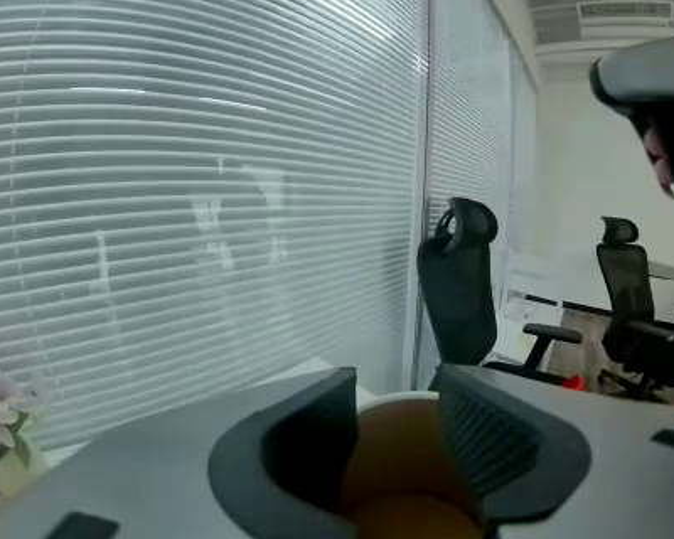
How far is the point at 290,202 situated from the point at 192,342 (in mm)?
317

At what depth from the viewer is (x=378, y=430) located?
0.690 feet

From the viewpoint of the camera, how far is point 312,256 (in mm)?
572

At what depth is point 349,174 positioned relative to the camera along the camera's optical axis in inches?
23.04

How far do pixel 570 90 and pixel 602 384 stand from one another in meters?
3.05

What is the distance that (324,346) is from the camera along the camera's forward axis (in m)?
0.64

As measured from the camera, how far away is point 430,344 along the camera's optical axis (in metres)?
0.94

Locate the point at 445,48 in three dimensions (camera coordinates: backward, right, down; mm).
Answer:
(-692, 363, -842)

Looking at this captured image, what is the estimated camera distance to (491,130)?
104.5cm

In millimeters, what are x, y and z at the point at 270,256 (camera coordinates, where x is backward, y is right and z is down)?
(-509, -131, -24)

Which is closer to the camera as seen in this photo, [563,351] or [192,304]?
[192,304]

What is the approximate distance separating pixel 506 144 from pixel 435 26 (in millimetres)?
948

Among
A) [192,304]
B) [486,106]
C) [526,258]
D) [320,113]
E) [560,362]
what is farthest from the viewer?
[560,362]

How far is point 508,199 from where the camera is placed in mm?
1364

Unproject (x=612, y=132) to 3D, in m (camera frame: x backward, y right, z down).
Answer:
(-1.437, 2.815, -1.461)

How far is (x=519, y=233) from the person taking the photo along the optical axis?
5.568ft

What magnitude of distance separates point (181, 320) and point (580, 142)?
3431mm

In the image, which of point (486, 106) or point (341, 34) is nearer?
point (341, 34)

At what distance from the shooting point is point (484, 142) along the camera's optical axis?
3.302ft

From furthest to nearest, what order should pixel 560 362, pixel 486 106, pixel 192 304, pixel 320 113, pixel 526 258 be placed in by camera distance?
1. pixel 560 362
2. pixel 526 258
3. pixel 486 106
4. pixel 320 113
5. pixel 192 304

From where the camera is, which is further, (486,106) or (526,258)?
(526,258)

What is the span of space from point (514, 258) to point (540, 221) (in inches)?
62.35

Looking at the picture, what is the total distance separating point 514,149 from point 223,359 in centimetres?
197.3
